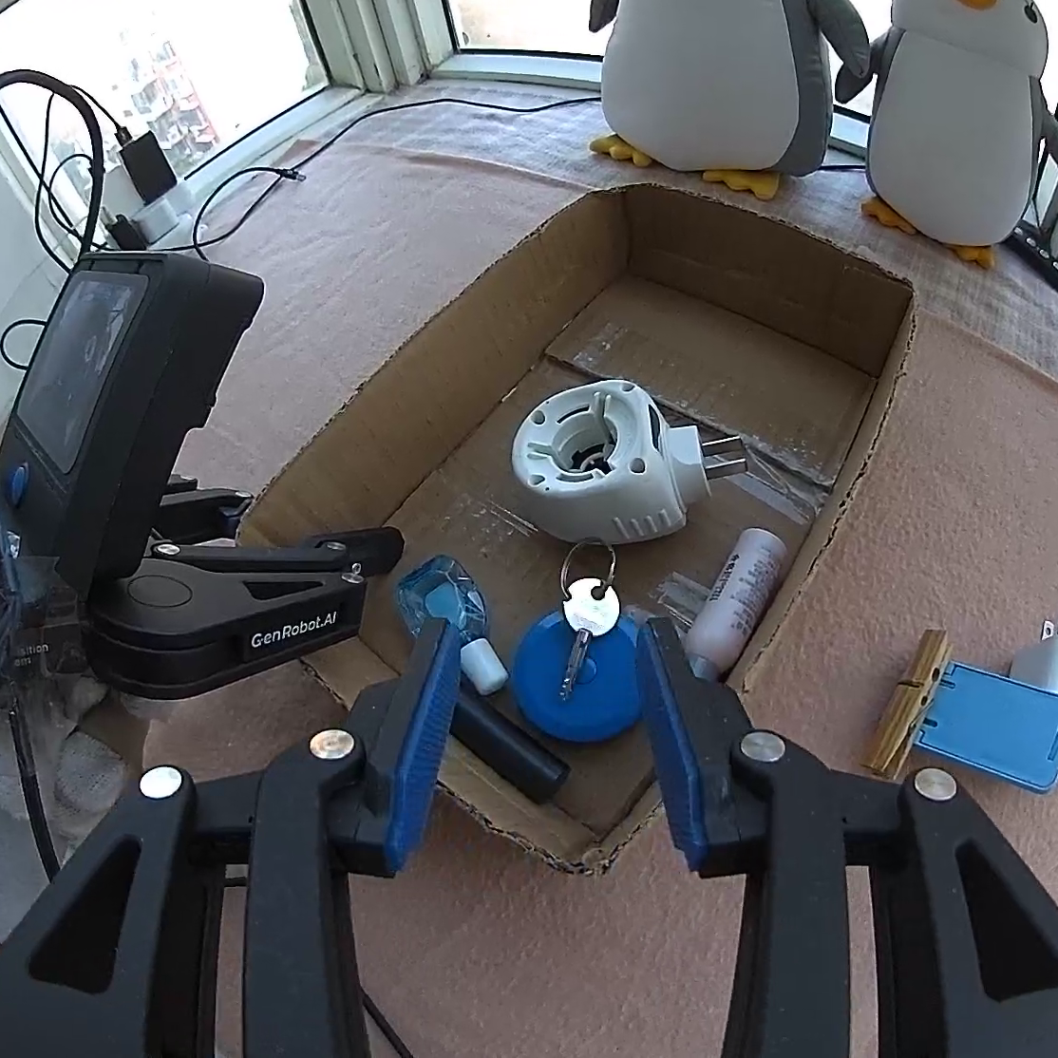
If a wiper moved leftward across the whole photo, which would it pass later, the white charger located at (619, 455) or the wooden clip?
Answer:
The white charger.
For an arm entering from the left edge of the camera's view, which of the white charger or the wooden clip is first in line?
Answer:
The white charger.
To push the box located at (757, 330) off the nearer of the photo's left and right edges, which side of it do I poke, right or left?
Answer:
Left.
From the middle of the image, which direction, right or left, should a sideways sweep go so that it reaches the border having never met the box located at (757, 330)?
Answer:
Left.
